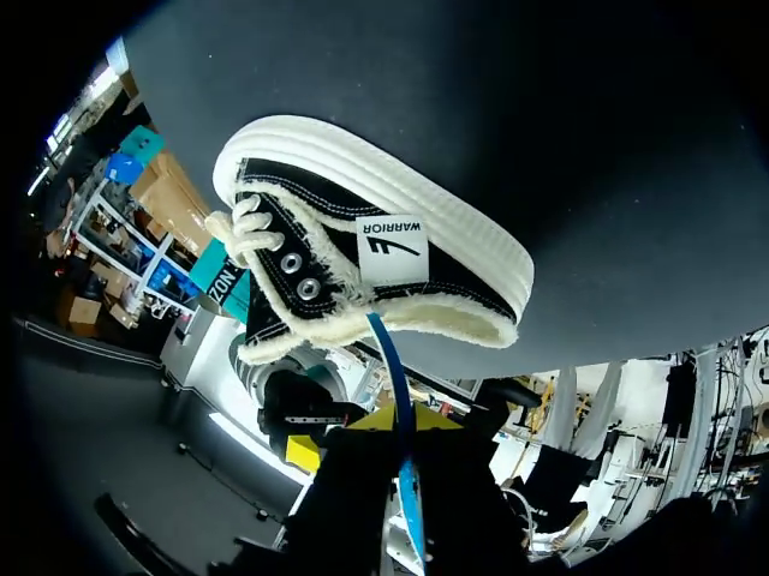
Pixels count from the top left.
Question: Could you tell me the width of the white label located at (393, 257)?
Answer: About 1.3 in

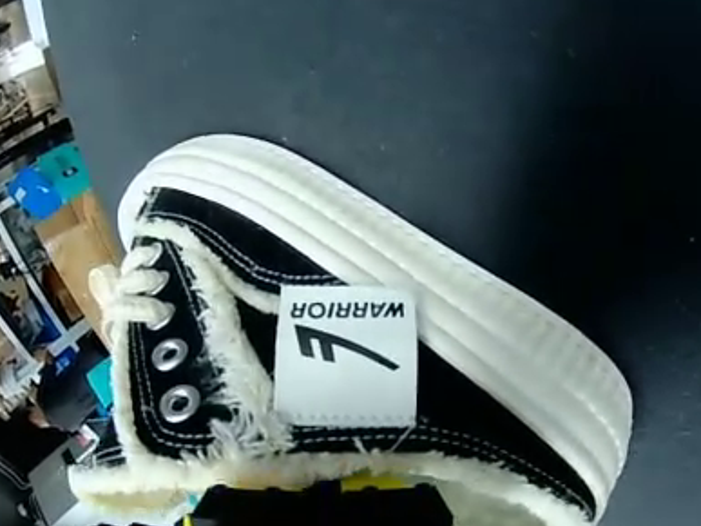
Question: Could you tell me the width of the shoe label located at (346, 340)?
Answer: About 1.4 in

